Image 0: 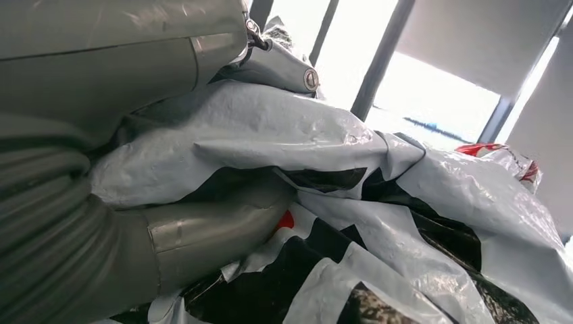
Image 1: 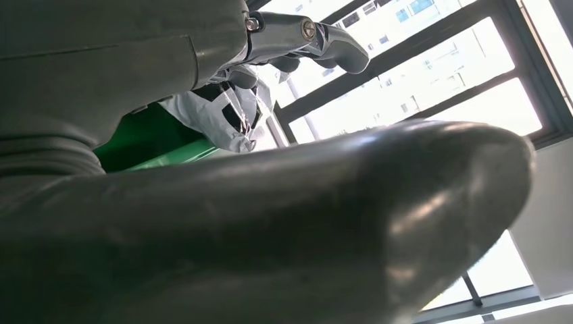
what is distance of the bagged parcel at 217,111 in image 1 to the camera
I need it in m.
0.31
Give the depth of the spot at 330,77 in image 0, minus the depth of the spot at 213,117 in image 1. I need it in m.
1.89
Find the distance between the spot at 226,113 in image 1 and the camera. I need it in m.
0.31
